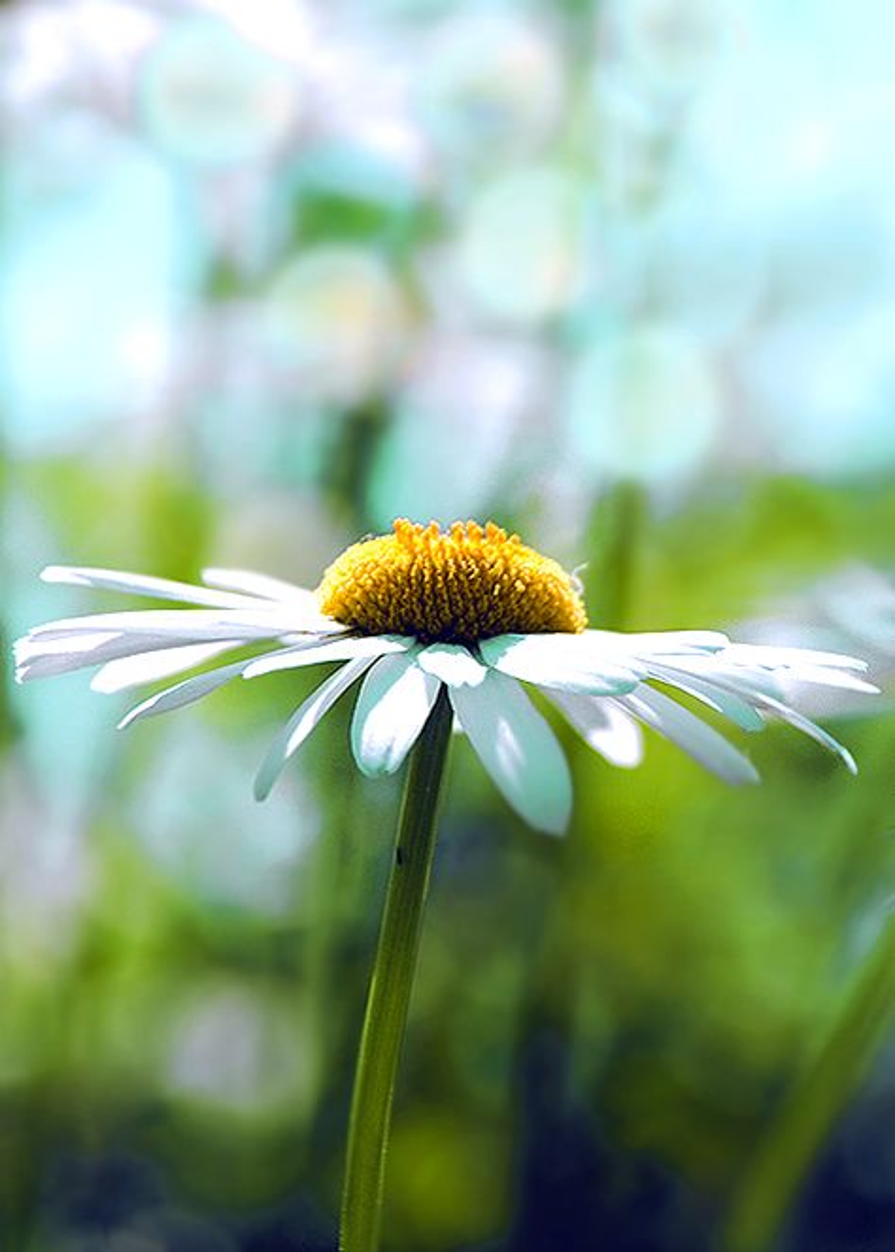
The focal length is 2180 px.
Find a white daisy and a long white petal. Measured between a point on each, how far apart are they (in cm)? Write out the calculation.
White daisy: at (439, 642), depth: about 12.8 cm
Long white petal: at (193, 624), depth: about 12.7 cm
Gap across the image: about 1.4 cm
Depth gap = 12.8 - 12.7 = 0.1 cm
Straight-line distance = sqrt(gap across the image^2 + depth gap^2) = sqrt(1.4^2 + 0.1^2) = 1.4 cm
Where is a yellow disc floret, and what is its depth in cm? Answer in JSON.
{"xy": [450, 586], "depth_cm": 13.1}
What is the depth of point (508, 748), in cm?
11.4
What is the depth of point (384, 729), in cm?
11.4
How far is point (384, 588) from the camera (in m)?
0.131
